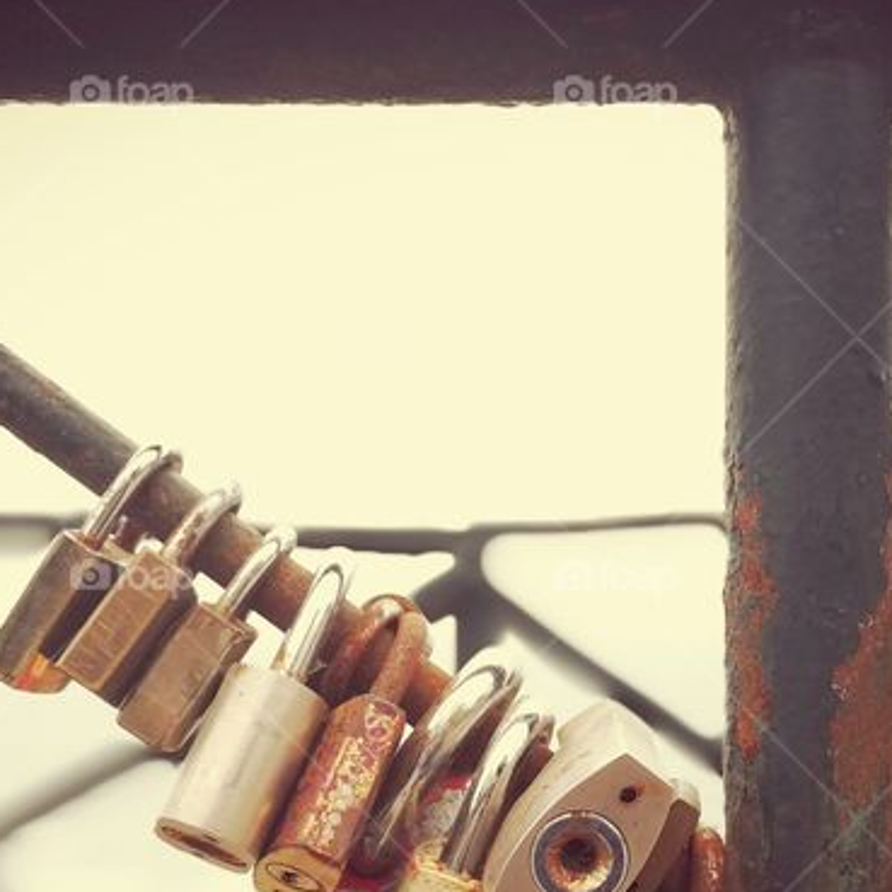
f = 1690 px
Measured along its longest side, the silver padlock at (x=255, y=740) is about 5.6 cm.
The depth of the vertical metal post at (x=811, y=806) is 29.8 cm.
